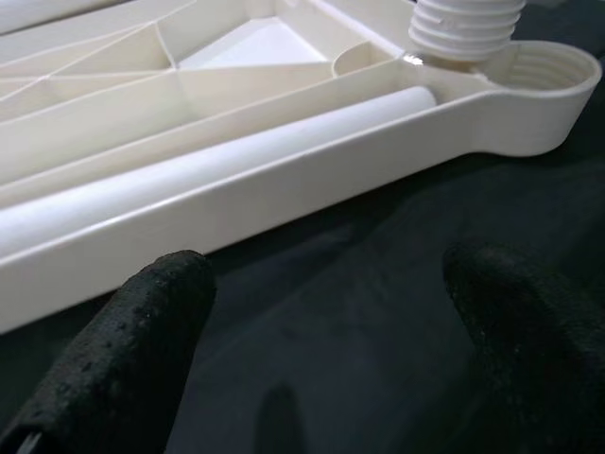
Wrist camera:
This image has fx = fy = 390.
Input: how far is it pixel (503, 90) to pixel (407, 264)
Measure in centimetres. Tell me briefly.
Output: About 8.6 centimeters, straight-line.
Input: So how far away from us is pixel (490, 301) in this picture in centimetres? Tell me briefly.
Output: Approximately 8.1 centimeters.
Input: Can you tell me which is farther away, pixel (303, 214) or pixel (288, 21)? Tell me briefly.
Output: Farther: pixel (288, 21)
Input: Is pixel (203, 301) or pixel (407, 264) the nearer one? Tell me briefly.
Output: Closer: pixel (203, 301)
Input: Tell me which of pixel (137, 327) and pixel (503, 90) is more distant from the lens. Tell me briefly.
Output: Farther: pixel (503, 90)
